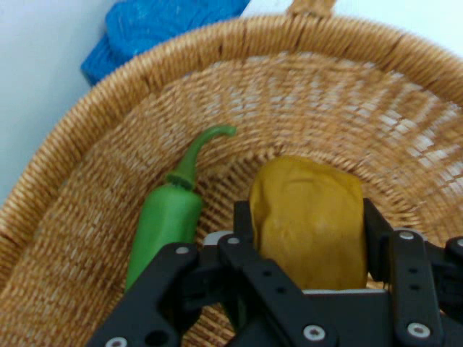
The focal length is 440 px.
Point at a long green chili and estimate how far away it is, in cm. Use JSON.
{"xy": [166, 224], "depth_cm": 22.4}
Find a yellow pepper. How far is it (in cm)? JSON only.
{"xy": [308, 217], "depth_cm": 16.7}
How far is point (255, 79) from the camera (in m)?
0.243
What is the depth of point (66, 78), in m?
0.411
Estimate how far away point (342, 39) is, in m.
0.222
